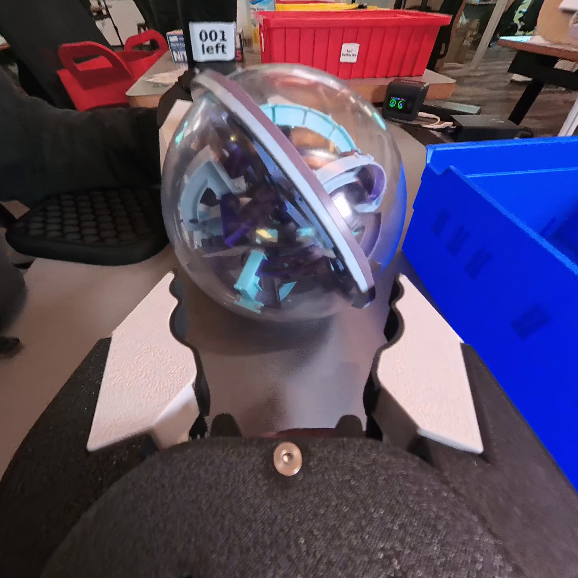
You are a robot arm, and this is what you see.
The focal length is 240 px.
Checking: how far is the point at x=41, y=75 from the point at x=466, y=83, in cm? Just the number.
503.2
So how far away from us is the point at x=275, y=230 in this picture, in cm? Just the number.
10.8
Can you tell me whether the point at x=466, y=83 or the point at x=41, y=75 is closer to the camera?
point at x=41, y=75
